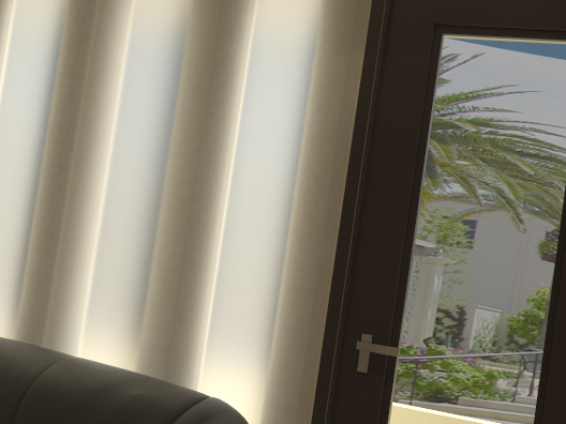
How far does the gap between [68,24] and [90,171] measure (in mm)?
609

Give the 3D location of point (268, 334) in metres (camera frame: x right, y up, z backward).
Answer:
(-0.05, -0.43, -3.36)

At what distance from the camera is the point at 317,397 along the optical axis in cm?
328

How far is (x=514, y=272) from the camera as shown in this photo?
309cm

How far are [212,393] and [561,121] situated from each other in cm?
154

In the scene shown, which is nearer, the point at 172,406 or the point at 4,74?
the point at 172,406

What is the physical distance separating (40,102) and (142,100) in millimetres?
468

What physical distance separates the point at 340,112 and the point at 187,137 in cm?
61

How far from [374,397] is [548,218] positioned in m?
0.84

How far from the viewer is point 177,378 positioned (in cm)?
349

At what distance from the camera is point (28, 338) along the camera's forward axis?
378cm

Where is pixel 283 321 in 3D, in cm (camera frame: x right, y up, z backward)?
(0, -38, -334)

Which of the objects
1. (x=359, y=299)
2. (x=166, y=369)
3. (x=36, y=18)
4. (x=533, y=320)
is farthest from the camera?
(x=36, y=18)

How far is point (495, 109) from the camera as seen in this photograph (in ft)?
10.4

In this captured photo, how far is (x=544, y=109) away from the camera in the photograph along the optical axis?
3097 mm

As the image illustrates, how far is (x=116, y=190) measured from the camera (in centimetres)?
368

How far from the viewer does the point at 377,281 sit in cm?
325

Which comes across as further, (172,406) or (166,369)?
(166,369)

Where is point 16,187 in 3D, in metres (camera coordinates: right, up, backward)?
(-1.05, 0.10, -3.88)

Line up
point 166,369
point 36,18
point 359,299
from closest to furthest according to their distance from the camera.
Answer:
point 359,299 → point 166,369 → point 36,18

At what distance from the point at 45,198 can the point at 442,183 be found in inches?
62.3

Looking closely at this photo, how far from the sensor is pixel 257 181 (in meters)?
3.43

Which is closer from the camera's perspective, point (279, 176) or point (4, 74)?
point (279, 176)
